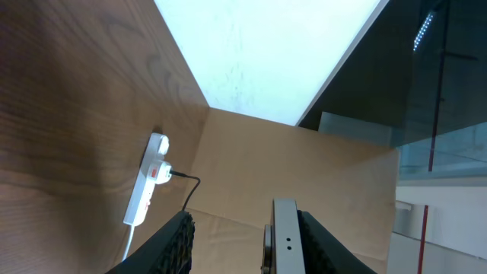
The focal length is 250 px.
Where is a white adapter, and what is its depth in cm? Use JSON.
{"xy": [154, 174], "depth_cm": 52.3}
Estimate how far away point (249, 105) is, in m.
0.878
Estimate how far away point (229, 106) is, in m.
0.961
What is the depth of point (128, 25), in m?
0.389
